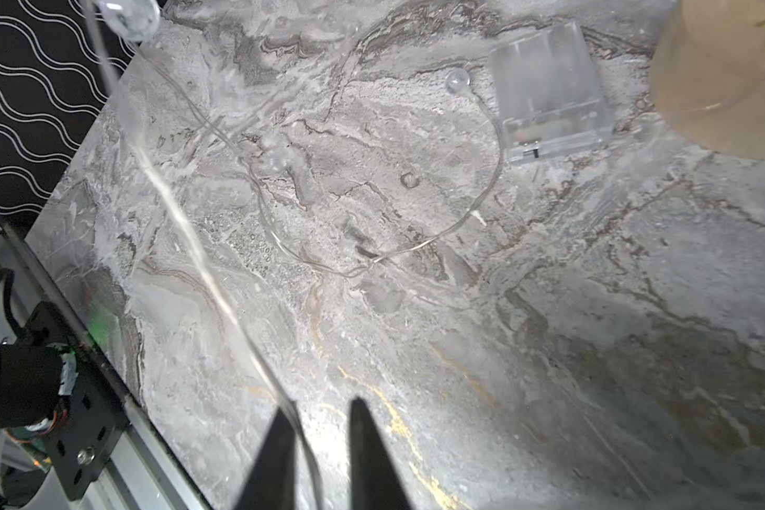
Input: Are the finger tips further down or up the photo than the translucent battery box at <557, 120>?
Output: down
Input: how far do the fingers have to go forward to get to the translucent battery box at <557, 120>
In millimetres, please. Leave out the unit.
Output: 163
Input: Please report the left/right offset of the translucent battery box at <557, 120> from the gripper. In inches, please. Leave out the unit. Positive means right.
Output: 5.5
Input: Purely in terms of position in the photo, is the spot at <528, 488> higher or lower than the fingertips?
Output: lower
